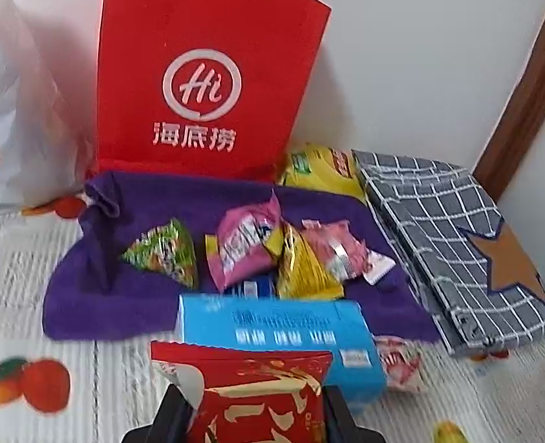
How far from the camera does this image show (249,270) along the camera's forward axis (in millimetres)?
370

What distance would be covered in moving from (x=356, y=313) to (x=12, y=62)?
400 mm

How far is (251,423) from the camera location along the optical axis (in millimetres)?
88

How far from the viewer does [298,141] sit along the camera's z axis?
0.61 meters

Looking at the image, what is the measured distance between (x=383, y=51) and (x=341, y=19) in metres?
0.09

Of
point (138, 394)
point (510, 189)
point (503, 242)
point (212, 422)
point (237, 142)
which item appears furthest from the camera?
point (510, 189)

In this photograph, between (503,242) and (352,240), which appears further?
(503,242)

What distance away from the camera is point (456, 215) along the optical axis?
0.59 m

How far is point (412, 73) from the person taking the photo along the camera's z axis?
1.979 ft

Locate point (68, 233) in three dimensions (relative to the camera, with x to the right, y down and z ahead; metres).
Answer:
(-0.225, 0.006, 0.401)

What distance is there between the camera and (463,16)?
0.55 meters

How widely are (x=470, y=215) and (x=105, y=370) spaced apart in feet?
1.85

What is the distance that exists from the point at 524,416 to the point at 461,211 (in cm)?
33.6

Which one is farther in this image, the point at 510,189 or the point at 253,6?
the point at 510,189

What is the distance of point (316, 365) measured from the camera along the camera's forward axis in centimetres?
11.0

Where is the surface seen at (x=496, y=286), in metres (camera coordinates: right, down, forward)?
(0.319, 0.078, 0.495)

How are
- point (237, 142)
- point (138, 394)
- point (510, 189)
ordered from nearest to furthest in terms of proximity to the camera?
point (138, 394) < point (237, 142) < point (510, 189)

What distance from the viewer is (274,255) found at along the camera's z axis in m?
0.38

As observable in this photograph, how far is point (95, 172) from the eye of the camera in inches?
19.27

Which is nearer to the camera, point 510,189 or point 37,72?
point 37,72

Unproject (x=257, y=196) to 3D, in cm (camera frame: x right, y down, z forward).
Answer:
(-1.9, -3.1, 50.5)

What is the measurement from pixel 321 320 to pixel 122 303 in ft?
0.53

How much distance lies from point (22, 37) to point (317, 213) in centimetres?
41.5
